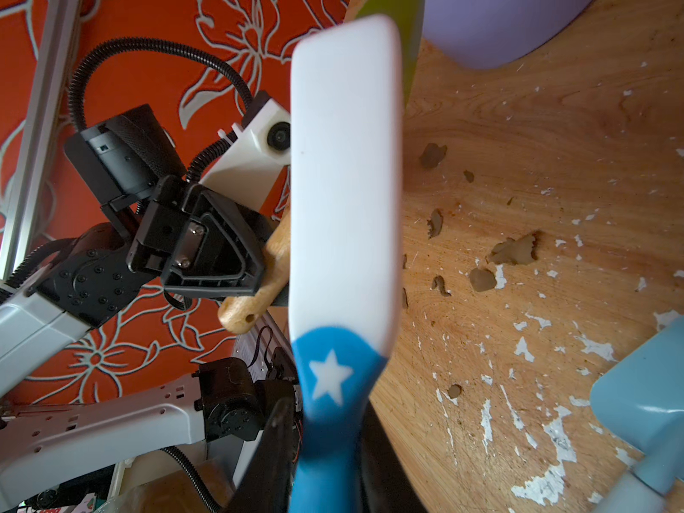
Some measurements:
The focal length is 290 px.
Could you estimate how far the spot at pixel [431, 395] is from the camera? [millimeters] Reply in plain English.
The depth of the spot at pixel [431, 395] is 284 mm.
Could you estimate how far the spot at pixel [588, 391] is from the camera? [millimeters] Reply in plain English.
The depth of the spot at pixel [588, 391] is 202 mm.
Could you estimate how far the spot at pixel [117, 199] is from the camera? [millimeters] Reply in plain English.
The depth of the spot at pixel [117, 199] is 213 mm.
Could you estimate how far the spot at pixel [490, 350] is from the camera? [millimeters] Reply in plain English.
The depth of the spot at pixel [490, 350] is 251 mm.
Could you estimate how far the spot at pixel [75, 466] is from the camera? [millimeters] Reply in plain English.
The depth of the spot at pixel [75, 466] is 277 mm.
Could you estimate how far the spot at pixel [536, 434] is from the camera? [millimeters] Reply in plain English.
The depth of the spot at pixel [536, 434] is 218 mm.
